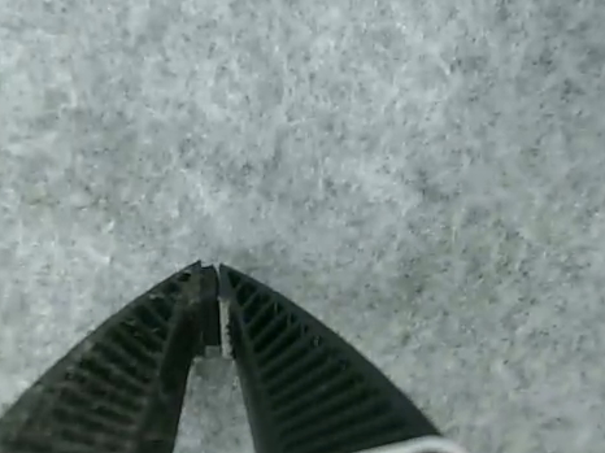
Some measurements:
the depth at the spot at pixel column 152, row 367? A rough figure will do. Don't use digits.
nine centimetres
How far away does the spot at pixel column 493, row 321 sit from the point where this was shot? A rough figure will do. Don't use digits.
fourteen centimetres
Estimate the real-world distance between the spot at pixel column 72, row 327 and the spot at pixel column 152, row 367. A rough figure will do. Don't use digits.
four centimetres
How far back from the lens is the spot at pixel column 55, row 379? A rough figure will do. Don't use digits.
nine centimetres
